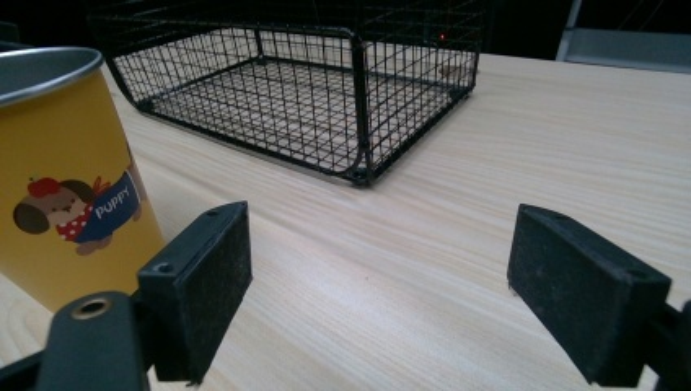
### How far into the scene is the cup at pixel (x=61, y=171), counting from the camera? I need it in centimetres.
About 13.1 centimetres

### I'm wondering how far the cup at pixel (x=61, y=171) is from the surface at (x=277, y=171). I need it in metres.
About 0.154 metres

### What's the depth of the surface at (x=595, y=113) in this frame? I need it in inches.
About 12.4 inches

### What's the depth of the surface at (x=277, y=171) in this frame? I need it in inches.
About 10.8 inches

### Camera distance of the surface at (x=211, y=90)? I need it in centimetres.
About 43.6 centimetres

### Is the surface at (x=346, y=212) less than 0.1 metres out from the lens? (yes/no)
No

